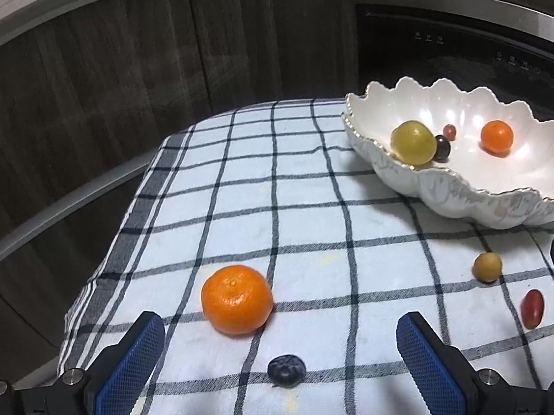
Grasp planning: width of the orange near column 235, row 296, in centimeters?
4.3 cm
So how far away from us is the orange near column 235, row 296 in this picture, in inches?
6.7 in
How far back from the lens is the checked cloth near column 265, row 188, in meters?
0.304 m
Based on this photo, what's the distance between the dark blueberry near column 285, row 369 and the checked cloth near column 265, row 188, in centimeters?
19.4 cm
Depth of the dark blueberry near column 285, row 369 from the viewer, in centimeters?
15.1 cm
